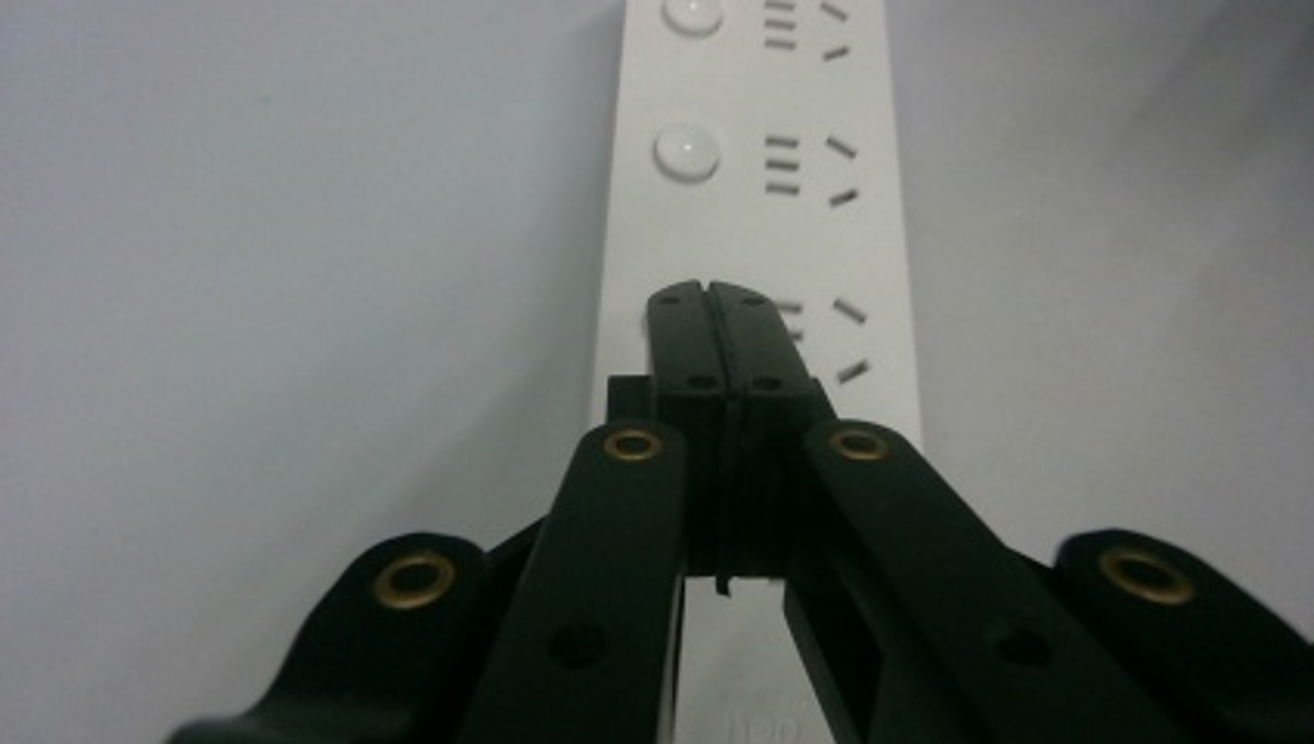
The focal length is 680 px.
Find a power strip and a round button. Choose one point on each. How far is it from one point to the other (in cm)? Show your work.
Power strip: at (754, 156), depth: about 15.6 cm
Round button: at (686, 150), depth: about 15.2 cm
Offset across the image: about 1.6 cm
Depth offset = 15.6 - 15.2 = 0.4 cm
Straight-line distance = sqrt(offset across the image^2 + depth offset^2) = sqrt(1.6^2 + 0.4^2) = 1.6 cm
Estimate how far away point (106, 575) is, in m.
0.139
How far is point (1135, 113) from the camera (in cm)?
21.5
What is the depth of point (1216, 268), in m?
0.198
